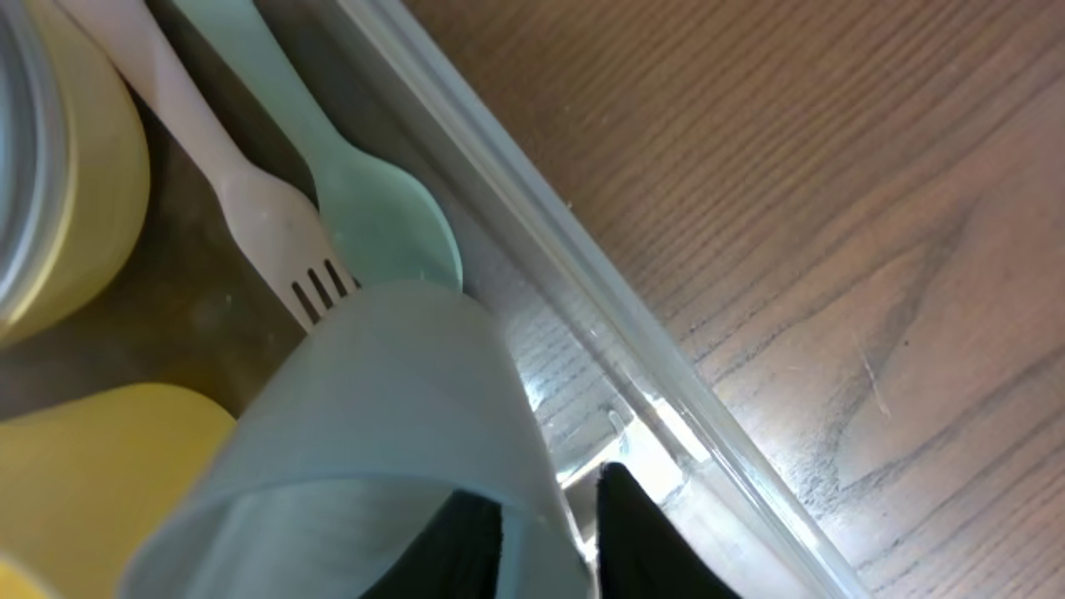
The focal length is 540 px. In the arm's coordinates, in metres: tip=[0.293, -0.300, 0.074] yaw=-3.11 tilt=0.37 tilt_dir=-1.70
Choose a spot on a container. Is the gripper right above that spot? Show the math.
Container: at (72, 135)
Spot straight below the gripper: (519, 386)
Gap right in the picture ≈ -0.100 m
Gap up in the picture ≈ 0.066 m
Picture right, in the arm's axes = (cos(yaw), sin(yaw)) = (cos(-3.11), sin(-3.11)) = (-1.000, -0.032)
Picture up, in the arm's axes = (-sin(yaw), cos(yaw)) = (0.032, -1.000)
Move = gap right × picture right + gap up × picture up = -0.100 × (-1.000, -0.032) + 0.066 × (0.032, -1.000) = (0.102, -0.063) m
Target = tip + move = (0.293, -0.300) + (0.102, -0.063) = (0.395, -0.363) m
Distance to move = √(0.102² + (-0.063)²) = 0.120 m
Lined up (within 0.02 m)? 0.120 ≥ 0.02, so no
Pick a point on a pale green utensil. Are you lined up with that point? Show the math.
Pale green utensil: at (383, 217)
Spot straight below the gripper: (519, 386)
Gap right in the picture ≈ -0.041 m
Gap up in the picture ≈ 0.052 m
Picture right, in the arm's axes = (cos(yaw), sin(yaw)) = (cos(-3.11), sin(-3.11)) = (-1.000, -0.032)
Picture up, in the arm's axes = (-sin(yaw), cos(yaw)) = (0.032, -1.000)
Move = gap right × picture right + gap up × picture up = -0.041 × (-1.000, -0.032) + 0.052 × (0.032, -1.000) = (0.043, -0.051) m
Target = tip + move = (0.293, -0.300) + (0.043, -0.051) = (0.336, -0.351) m
Distance to move = √(0.043² + (-0.051)²) = 0.067 m
Lined up (within 0.02 m)? 0.067 ≥ 0.02, so no
